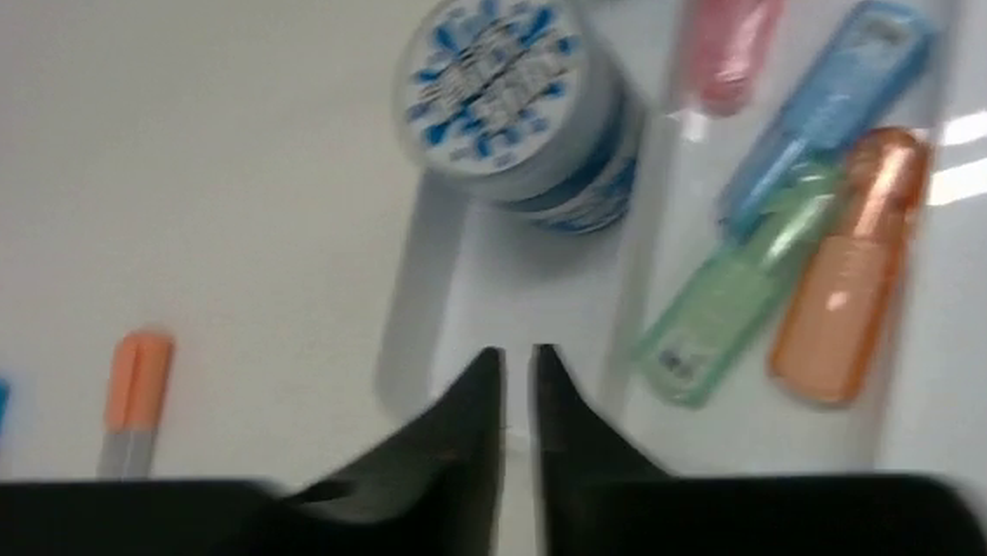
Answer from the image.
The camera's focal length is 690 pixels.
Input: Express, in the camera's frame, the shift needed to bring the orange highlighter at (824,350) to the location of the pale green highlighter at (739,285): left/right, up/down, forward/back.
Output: left by 2.2 cm / up by 1.9 cm / forward by 1.2 cm
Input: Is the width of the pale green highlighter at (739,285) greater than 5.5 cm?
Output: no
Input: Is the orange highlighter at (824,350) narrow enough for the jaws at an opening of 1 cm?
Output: no
